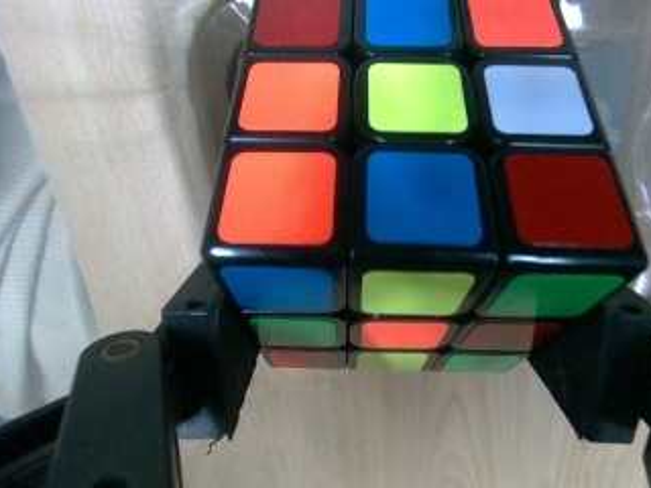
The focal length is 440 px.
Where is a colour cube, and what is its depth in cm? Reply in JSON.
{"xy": [422, 236], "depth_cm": 6.1}
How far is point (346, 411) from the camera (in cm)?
17.6
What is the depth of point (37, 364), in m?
0.249
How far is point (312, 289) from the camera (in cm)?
6.8
